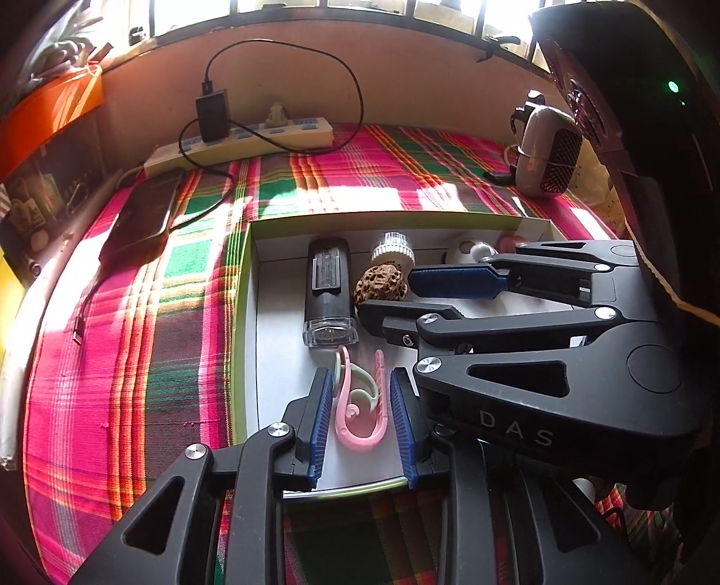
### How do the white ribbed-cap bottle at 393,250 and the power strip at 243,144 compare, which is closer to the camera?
white ribbed-cap bottle

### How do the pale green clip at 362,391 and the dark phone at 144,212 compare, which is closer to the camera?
pale green clip

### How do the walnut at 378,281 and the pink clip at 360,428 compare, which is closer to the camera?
pink clip

